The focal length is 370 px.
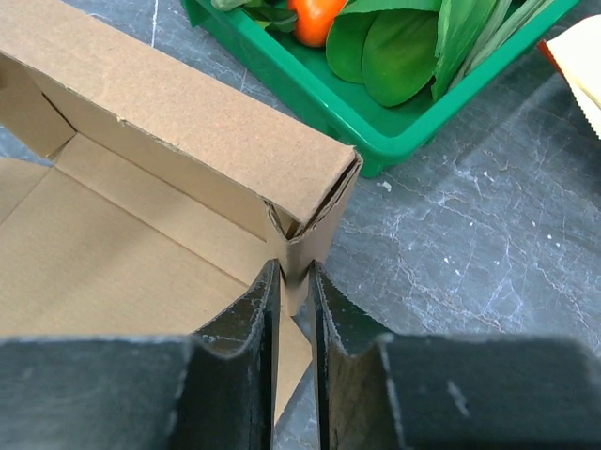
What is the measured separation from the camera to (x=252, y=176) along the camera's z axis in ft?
0.376

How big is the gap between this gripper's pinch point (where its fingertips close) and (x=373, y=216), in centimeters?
11.8

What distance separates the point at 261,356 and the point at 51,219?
22.3 cm

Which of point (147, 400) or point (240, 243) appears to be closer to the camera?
point (147, 400)

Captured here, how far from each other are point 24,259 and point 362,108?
0.820 feet

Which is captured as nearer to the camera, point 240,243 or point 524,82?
point 240,243

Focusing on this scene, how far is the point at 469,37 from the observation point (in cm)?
23.5

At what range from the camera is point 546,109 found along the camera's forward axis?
28.7 cm

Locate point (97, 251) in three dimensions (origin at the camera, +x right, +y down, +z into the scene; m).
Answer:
(-0.127, 0.016, 0.229)

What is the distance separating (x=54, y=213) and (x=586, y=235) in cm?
35.9

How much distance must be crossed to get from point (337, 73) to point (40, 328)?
26.2 centimetres

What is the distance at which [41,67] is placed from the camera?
13.7 cm

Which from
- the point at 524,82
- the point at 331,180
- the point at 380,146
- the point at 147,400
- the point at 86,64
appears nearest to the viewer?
the point at 147,400

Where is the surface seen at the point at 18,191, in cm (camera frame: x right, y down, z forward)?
(-18.3, -2.2, 23.7)

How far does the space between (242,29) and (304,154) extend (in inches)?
5.81

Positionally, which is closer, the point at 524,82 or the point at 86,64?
the point at 86,64

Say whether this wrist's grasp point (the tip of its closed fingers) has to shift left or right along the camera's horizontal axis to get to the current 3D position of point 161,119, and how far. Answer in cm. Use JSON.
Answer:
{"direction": "left", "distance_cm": 4.4}

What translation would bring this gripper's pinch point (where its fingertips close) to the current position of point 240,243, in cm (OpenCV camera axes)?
(-3.5, -0.7, 8.5)

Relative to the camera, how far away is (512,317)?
23.3 cm

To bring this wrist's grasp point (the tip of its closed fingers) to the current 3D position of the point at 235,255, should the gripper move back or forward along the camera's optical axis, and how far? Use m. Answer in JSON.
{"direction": "forward", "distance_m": 0.083}

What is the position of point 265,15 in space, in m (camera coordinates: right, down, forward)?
(-0.023, -0.147, 0.254)

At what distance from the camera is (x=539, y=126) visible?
282mm

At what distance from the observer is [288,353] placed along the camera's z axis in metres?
0.212

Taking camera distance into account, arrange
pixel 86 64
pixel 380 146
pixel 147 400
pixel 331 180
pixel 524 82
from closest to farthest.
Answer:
pixel 147 400 → pixel 331 180 → pixel 86 64 → pixel 380 146 → pixel 524 82

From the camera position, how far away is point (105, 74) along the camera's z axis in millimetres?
139

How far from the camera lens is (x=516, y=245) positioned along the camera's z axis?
0.817 ft

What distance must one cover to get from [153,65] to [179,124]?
0.105ft
